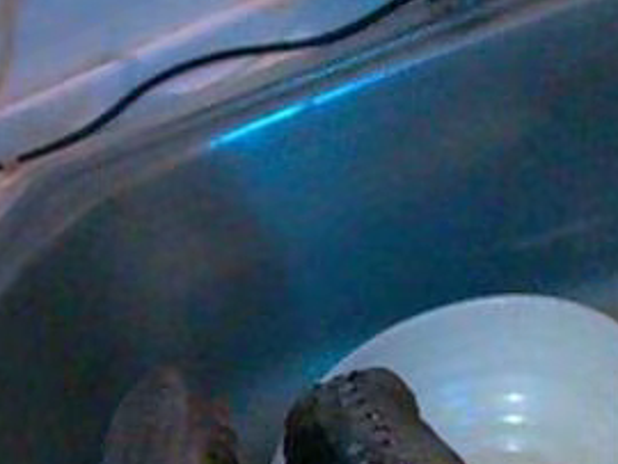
Estimate depth: the point at (413, 53).
=> 47.6 centimeters
Estimate depth: the point at (525, 328).
=> 41.4 centimeters
Estimate depth: the point at (1, 211).
=> 49.8 centimeters
Estimate depth: the point at (545, 444).
=> 37.5 centimeters
